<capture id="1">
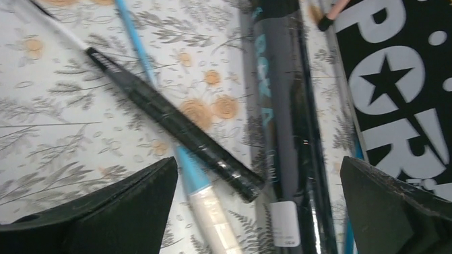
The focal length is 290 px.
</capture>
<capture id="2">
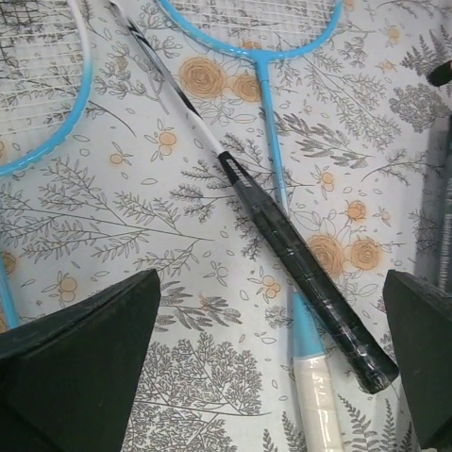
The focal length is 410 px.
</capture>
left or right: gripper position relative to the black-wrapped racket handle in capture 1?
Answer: right
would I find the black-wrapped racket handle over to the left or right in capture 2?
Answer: right
